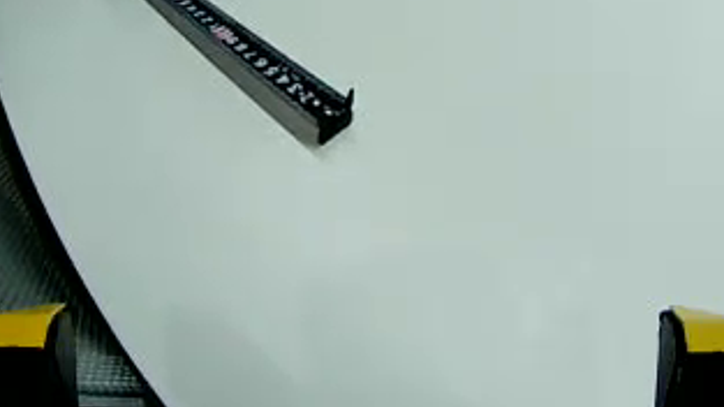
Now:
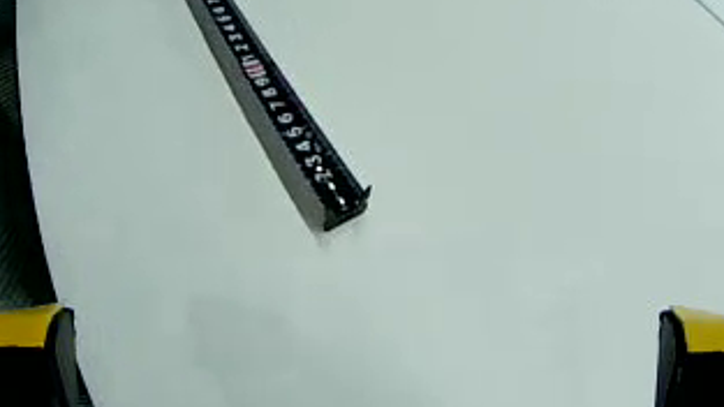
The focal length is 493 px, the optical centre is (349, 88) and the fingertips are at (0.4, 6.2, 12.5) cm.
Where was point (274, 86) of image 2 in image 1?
[243, 42]
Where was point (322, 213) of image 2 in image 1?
[315, 129]
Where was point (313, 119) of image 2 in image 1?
[286, 56]
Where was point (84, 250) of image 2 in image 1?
[90, 216]
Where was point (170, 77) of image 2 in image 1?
[144, 58]
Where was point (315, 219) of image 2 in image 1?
[308, 136]
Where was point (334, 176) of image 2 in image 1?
[317, 95]
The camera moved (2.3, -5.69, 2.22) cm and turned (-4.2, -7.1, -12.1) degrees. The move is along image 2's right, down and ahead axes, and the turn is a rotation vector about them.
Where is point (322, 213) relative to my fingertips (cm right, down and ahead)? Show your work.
Match in image 1: (315, 129)
Lens distortion: small
With the camera's turn undone = (315, 129) rotated by (4.2, 7.1, 12.1) degrees = (372, 91)
Shift in y = 91 - 213 = -122 px
Pixels from centre = 91 - 88 = 3 px
Depth = (focal length * move down - pixels from centre * move ahead) / shift = (493 * (-5.69) - 3 * 2.22) / (-122) = (-2805.17 - 6.66) / (-122) = -2811.83 / (-122) = 23.0 cm
Right of the camera = (x - centre x) * depth / focal length = (322 - 349) * 23.0 / 493 = -1.3 cm
Down from the camera = (y - centre y) * depth / focal length = (213 - 88) * 23.0 / 493 = 5.8 cm
From the fingertips = (right, down, depth) - fingertips = (-1.3, 5.8, 23.0) - (0.4, 6.2, 12.5) = (-1.7, -0.4, 10.5) cm
Between the fingers? no
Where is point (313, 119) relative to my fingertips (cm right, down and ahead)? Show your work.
Match in image 1: (286, 56)
Lens distortion: small
With the camera's turn undone = (286, 56) rotated by (4.2, 7.1, 12.1) degrees = (359, 14)
Shift in y = 14 - 119 = -105 px
Pixels from centre = 14 - 88 = -74 px
Depth = (focal length * move down - pixels from centre * move ahead) / shift = (493 * (-5.69) - (-74) * 2.22) / (-105) = (-2805.17 - (-164.28)) / (-105) = -2640.89 / (-105) = 25.2 cm
Right of the camera = (x - centre x) * depth / focal length = (313 - 349) * 25.2 / 493 = -1.8 cm
Down from the camera = (y - centre y) * depth / focal length = (119 - 88) * 25.2 / 493 = 1.6 cm
From the fingertips = (right, down, depth) - fingertips = (-1.8, 1.6, 25.2) - (0.4, 6.2, 12.5) = (-2.2, -4.6, 12.7) cm
Between the fingers? no
